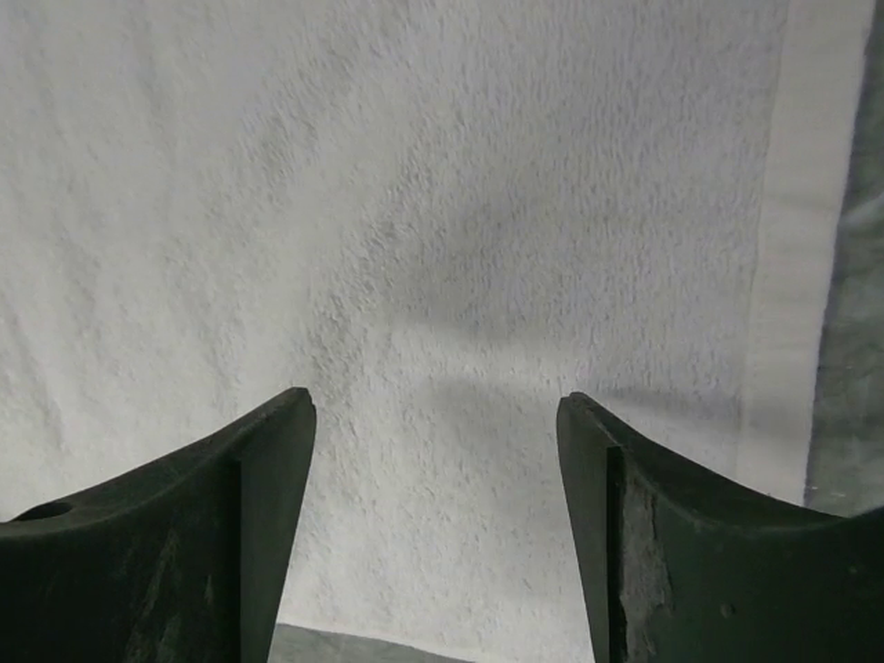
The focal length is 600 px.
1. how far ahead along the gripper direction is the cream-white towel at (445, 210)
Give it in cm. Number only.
4.7
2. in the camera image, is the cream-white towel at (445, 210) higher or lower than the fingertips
higher
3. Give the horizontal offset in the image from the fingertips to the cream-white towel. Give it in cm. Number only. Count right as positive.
0.2
